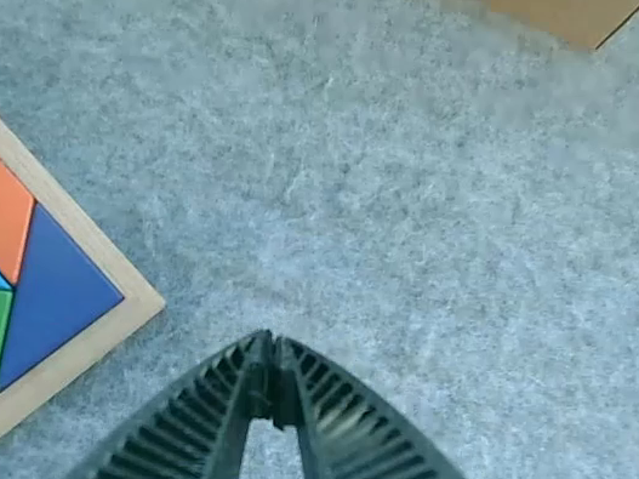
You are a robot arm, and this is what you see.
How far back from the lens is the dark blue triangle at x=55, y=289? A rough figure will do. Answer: Depth: 0.19 m.
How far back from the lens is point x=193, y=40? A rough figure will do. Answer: Depth: 0.25 m.
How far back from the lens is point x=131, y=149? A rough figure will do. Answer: Depth: 0.22 m.
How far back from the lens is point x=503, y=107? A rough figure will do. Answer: Depth: 0.29 m.
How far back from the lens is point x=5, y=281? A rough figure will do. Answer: Depth: 0.18 m.
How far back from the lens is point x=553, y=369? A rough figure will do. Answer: Depth: 0.23 m.
